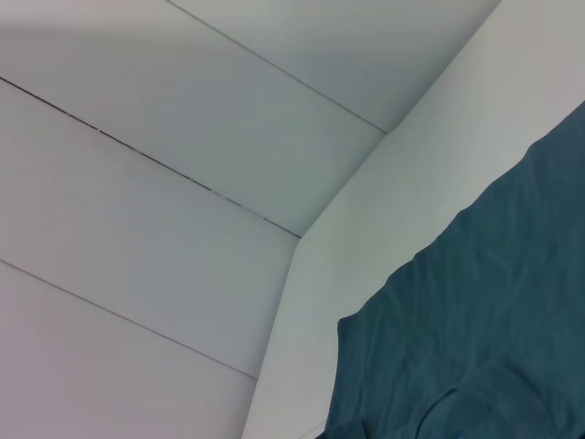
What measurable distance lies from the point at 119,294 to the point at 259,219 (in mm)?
375

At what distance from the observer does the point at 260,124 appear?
114.1 cm

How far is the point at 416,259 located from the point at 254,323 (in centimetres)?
56.8

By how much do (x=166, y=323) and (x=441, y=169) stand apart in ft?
2.046

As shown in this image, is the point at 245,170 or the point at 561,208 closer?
the point at 561,208

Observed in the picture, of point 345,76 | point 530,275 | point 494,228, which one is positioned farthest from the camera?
point 345,76

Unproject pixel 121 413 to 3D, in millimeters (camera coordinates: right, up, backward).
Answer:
(-308, -334, -975)

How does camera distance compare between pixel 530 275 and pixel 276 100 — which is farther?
pixel 276 100

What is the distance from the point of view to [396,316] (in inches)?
26.32

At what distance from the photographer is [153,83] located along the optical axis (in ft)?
3.635

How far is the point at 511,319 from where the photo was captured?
1.547 ft

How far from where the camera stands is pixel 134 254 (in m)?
1.134

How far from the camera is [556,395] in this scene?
15.12 inches

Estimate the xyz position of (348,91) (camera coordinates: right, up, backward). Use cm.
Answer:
(9.8, 25.2, -106.9)

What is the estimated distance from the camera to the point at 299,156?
3.877 feet

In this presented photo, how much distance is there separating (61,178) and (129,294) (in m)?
0.282

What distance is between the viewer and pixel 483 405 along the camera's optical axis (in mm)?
451

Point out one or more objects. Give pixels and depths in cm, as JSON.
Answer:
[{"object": "shirt", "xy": [483, 347], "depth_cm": 48.7}]
